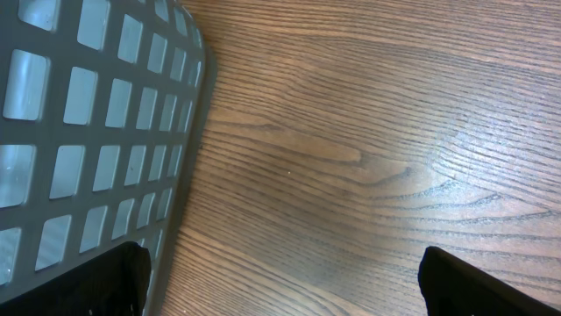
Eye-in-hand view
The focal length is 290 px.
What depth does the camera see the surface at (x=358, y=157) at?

~23.4 centimetres.

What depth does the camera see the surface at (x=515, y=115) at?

~20.1 centimetres.

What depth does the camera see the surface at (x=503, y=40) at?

~20.2 centimetres.

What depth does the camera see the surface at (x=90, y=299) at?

~7.1 centimetres.

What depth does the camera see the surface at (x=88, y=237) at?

~15.7 centimetres.

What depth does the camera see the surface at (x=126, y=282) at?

~8.6 centimetres.

